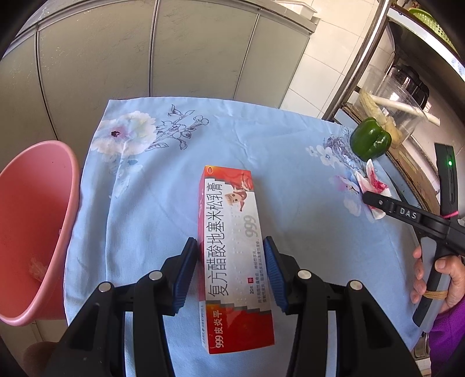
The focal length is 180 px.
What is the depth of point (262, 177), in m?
0.187
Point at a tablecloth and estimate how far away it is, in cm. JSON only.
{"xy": [145, 188], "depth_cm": 14.3}
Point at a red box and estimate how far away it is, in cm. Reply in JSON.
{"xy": [232, 255], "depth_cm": 10.7}
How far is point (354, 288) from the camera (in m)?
0.062
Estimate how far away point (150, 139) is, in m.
0.175
